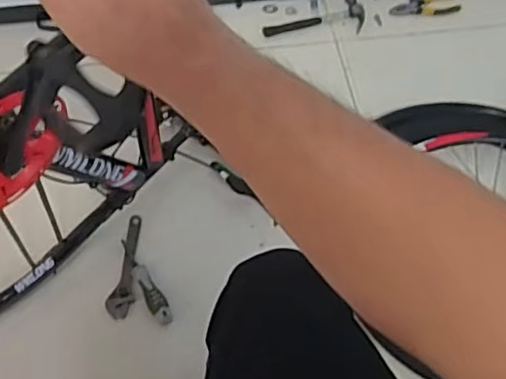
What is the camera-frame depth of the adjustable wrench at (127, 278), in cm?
114.2
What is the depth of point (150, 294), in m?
1.105
